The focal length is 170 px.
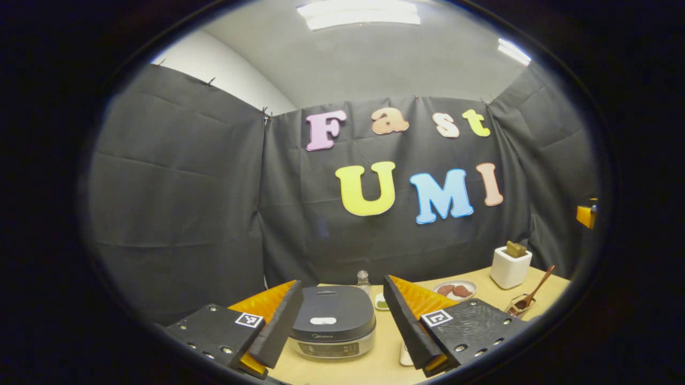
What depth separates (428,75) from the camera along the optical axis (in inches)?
70.12

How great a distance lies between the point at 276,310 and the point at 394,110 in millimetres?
1344

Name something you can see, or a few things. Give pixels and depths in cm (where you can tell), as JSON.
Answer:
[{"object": "small bottle", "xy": [363, 280], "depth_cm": 57.8}, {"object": "dark-lidded rice cooker", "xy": [332, 321]}, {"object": "spoon", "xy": [543, 280]}, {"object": "white container", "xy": [511, 267]}]

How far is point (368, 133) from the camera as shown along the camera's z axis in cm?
107.4

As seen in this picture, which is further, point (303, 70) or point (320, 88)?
point (320, 88)

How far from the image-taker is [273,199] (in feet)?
3.50

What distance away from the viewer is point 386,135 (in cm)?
104.6

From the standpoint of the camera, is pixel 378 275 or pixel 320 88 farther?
pixel 320 88

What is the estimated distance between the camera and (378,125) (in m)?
1.08

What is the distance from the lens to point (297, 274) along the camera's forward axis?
92.9cm

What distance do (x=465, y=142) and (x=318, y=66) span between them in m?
2.41

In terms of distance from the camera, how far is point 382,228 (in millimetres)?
916

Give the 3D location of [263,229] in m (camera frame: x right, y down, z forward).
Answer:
(-0.534, 0.270, 1.025)

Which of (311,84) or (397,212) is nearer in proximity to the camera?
(397,212)

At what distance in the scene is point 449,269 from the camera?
0.78 m

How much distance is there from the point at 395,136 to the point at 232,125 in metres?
1.13

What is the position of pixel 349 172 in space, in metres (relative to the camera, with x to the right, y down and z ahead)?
(0.039, -0.142, 1.009)

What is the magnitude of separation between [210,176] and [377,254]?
1071 mm
